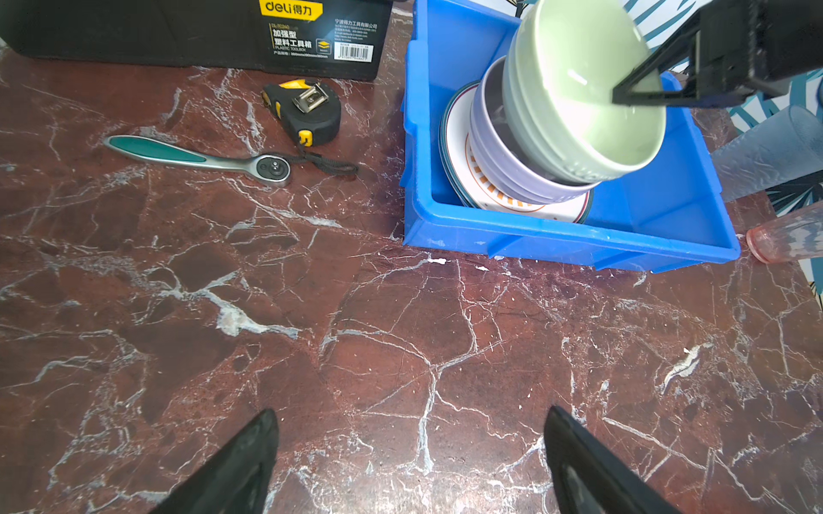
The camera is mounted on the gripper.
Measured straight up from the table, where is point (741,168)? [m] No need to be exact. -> Around 0.09 m
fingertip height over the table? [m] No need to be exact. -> Around 0.18 m
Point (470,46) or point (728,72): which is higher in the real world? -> Point (728,72)
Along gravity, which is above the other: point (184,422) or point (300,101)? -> Point (300,101)
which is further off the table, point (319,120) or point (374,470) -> Point (319,120)
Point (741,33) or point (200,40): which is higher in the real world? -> Point (741,33)
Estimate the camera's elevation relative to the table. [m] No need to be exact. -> Around 0.28 m
